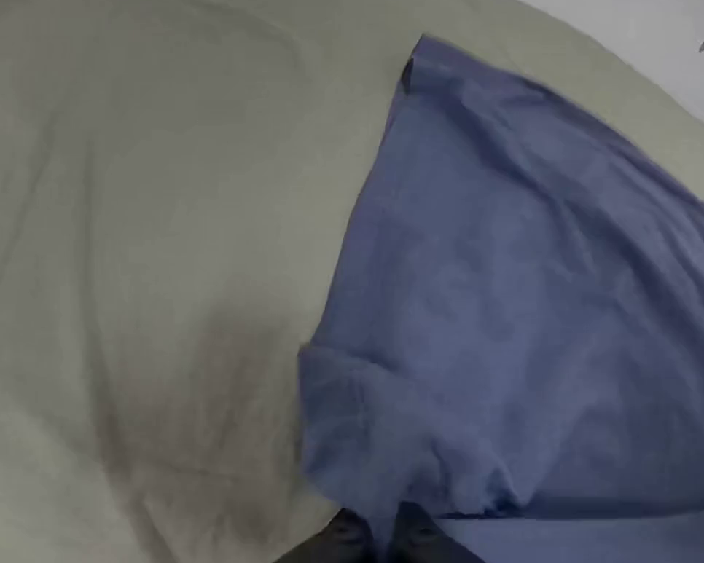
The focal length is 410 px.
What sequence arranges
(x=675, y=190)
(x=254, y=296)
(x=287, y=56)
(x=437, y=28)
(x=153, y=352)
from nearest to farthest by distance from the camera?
(x=153, y=352)
(x=254, y=296)
(x=287, y=56)
(x=675, y=190)
(x=437, y=28)

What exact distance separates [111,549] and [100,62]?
333 millimetres

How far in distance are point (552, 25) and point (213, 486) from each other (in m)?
1.01

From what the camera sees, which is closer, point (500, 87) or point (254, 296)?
point (254, 296)

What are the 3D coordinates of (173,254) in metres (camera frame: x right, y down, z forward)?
(-0.087, -0.015, 0.191)

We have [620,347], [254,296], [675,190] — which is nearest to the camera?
[254,296]

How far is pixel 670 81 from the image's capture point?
861 mm

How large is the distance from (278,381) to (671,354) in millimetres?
264

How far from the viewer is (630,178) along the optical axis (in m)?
0.34

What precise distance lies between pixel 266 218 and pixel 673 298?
298mm

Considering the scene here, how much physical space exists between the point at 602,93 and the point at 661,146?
0.12 metres

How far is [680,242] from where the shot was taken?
0.988 ft

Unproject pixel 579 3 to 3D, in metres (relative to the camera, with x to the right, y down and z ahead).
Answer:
(0.552, -0.736, 0.802)

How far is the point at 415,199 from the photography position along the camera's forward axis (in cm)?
24.8

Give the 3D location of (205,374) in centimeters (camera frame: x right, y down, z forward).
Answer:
(-6.2, 3.8, 16.5)

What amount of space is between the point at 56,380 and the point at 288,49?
30.2 centimetres

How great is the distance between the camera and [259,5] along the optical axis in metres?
0.37

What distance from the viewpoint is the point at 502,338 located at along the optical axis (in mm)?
209

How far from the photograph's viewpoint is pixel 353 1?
1.414 ft

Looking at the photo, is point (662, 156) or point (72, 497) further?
point (662, 156)

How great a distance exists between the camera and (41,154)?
0.681 ft

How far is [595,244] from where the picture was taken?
10.73 inches
